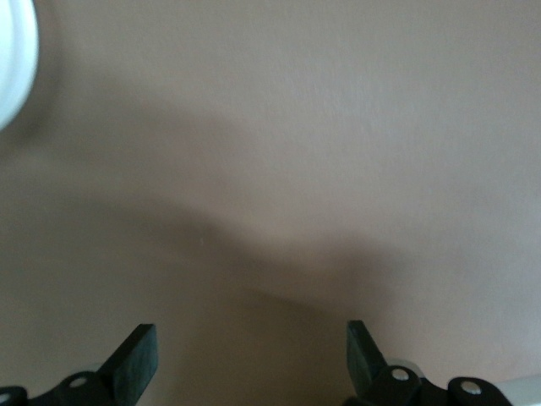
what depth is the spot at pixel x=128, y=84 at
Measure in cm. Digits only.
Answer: 19.8
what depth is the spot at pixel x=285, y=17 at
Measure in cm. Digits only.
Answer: 19.9
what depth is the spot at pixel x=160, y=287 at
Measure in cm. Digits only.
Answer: 24.1
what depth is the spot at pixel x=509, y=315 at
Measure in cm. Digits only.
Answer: 30.1
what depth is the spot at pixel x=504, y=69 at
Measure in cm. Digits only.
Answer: 22.9
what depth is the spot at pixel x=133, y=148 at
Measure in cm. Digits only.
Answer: 20.9
